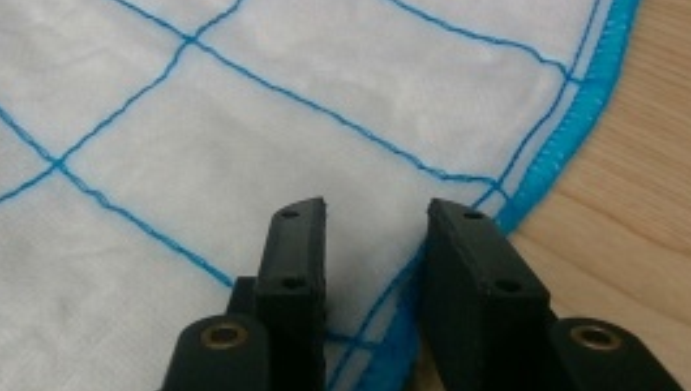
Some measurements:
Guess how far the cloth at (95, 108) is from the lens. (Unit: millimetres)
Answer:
roughly 139 mm
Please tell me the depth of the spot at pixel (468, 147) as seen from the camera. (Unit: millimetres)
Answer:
roughly 135 mm
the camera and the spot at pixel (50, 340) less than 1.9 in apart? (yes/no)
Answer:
no
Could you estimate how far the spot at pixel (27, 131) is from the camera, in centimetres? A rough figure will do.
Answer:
roughly 13 cm
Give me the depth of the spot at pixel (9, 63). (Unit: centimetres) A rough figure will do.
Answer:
roughly 15 cm
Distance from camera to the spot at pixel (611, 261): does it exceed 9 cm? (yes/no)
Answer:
yes
